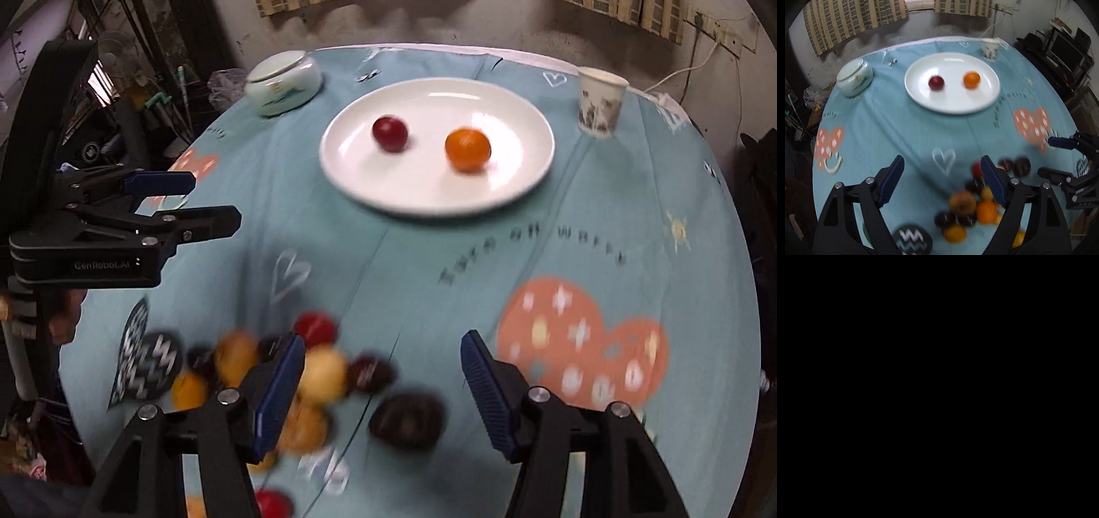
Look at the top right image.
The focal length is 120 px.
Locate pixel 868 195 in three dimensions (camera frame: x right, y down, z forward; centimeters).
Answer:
(-4.6, 4.5, 5.5)

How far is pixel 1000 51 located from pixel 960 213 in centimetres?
60.2

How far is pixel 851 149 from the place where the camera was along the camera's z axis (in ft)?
0.720

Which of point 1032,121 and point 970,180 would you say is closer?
point 970,180

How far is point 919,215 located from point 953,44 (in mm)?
593

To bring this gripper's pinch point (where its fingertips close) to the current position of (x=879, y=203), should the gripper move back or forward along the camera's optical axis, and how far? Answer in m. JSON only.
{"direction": "back", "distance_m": 0.074}

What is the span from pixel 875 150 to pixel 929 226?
0.604ft

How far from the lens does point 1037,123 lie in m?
0.255

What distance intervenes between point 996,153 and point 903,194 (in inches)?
7.72

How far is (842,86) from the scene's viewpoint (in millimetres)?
257

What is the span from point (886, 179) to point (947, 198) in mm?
149

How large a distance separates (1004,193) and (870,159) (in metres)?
0.244

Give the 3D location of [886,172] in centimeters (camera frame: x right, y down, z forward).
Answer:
(-4.4, 3.8, 8.3)

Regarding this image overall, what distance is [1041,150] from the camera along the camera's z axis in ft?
0.718

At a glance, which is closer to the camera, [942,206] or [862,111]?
[942,206]

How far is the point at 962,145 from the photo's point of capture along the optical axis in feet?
0.763

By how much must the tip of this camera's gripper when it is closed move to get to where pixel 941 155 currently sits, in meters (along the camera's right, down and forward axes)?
(0.000, 0.023, 0.093)

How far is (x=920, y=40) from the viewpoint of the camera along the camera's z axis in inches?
18.65

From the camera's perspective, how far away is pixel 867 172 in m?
0.199

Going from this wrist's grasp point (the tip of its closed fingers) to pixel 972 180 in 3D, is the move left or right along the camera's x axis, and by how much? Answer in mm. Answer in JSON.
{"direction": "right", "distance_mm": 53}

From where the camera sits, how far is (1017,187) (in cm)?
6.2

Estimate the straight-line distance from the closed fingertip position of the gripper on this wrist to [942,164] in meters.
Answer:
0.092

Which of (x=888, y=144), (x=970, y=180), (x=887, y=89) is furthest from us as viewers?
(x=887, y=89)

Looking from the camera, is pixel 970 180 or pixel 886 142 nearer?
pixel 970 180

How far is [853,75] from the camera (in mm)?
259

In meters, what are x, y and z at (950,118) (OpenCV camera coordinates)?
(0.019, -0.013, 0.263)

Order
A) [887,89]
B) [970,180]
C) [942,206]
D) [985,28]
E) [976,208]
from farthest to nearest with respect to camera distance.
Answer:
[985,28] > [887,89] > [970,180] > [942,206] > [976,208]
